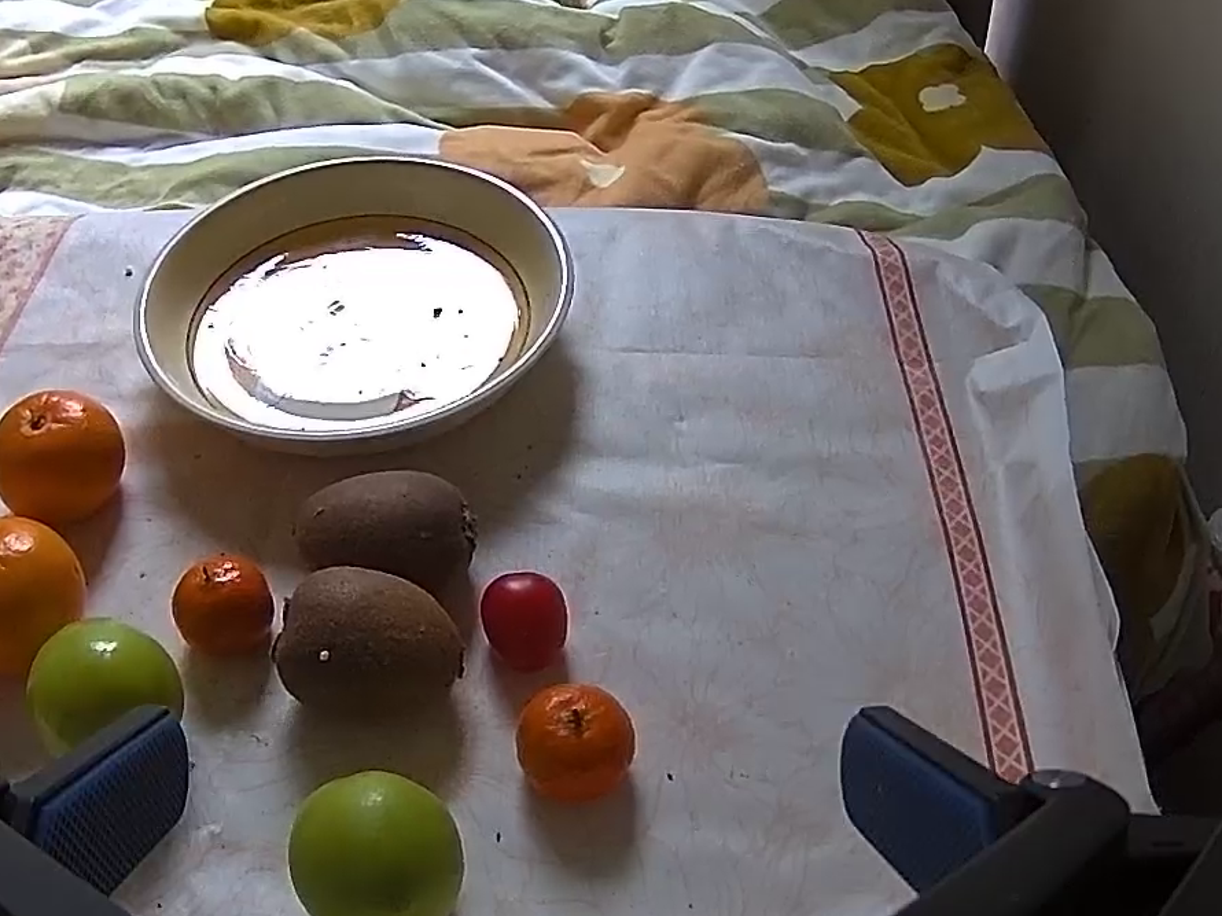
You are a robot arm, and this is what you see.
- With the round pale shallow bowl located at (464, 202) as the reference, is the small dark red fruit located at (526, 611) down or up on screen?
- Down
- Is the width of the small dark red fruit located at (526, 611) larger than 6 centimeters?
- No
